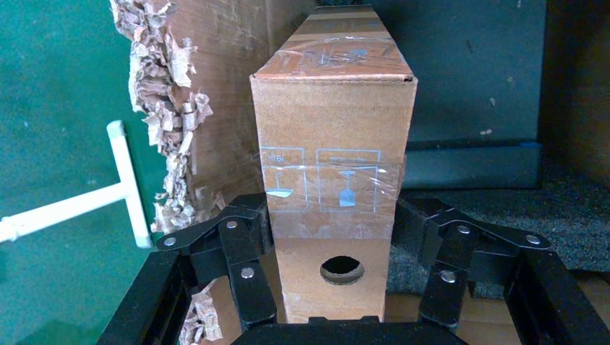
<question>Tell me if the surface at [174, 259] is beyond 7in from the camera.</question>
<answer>No</answer>
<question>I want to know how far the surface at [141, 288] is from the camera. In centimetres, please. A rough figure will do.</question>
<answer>About 9cm</answer>
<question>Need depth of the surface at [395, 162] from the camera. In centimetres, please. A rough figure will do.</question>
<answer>About 12cm</answer>
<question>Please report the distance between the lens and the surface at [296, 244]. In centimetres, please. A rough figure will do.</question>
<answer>About 15cm</answer>
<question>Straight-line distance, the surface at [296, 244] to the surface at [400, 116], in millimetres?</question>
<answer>About 75mm</answer>
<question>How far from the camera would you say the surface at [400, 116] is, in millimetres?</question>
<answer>About 107mm</answer>
